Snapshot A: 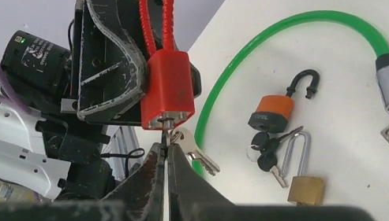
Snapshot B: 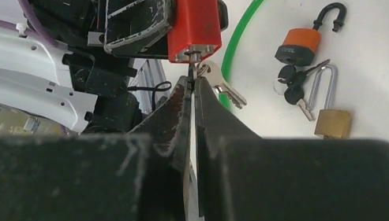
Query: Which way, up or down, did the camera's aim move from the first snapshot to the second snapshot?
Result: down
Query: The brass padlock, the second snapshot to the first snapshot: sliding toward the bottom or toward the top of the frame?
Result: toward the bottom
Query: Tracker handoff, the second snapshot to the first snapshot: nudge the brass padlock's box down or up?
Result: down
